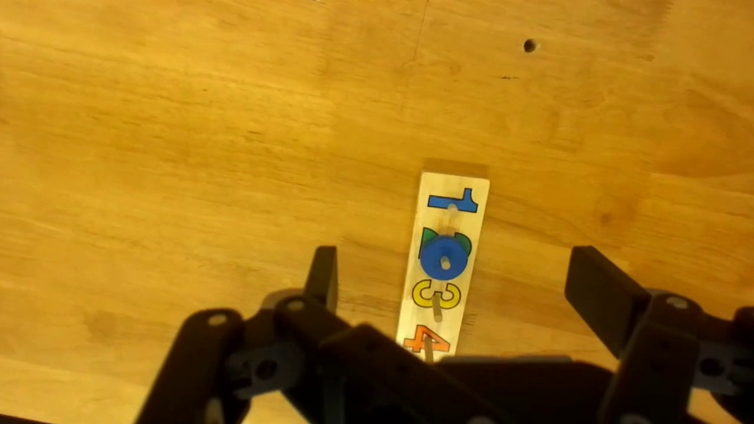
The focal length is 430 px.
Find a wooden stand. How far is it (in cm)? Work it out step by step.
Position in the image: (453, 182)
Edge pixels: (408, 256), (473, 266)
Apparent span = √((473 - 408)² + (266 - 256)²) = 66 px
Physical span ≈ 5.7 cm
Depth = focal length × physical span / apparent span = 430 × 5.7 / 66 = 37.1 cm
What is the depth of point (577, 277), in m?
0.157
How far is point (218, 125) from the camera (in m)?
0.341
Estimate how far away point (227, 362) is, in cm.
9.5
